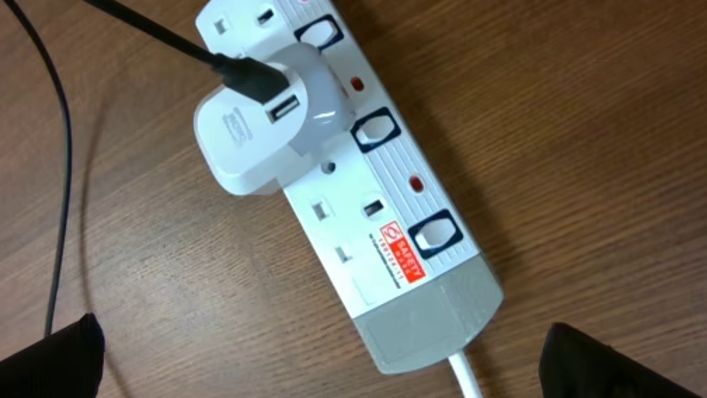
1. how far is the surface at (x=404, y=154) from the socket at (x=355, y=167) in real life
Options: 2.3 centimeters | 12.9 centimeters | 4.1 centimeters | 7.3 centimeters
2.3 centimeters
2. how far is the surface at (x=0, y=3) from the surface at (x=619, y=331) in real life
Options: 42.8 centimeters | 30.6 centimeters
42.8 centimeters
3. how far is the surface at (x=422, y=259) from the surface at (x=551, y=311) in real life
Options: 6.5 centimeters | 3.2 centimeters
6.5 centimeters
4. how far is the surface at (x=380, y=55) from the surface at (x=508, y=245) in real life
Options: 17.0 centimeters | 11.2 centimeters | 7.4 centimeters | 25.8 centimeters
11.2 centimeters
5. Please report the distance between the lens and the surface at (x=551, y=311).
Options: 21.4 centimeters | 40.2 centimeters | 75.5 centimeters
21.4 centimeters
6. Which of the surface at (x=404, y=154) and the surface at (x=0, y=3) is at the greater distance from the camera?
Options: the surface at (x=404, y=154) | the surface at (x=0, y=3)
the surface at (x=0, y=3)
7. How far into the scene is the socket at (x=355, y=167), counting from the camera?
Options: 10.1 centimeters | 21.0 centimeters
21.0 centimeters
8. Is the surface at (x=508, y=245) less than 9 centimeters away from where the picture was taken?
Options: Yes | No
No
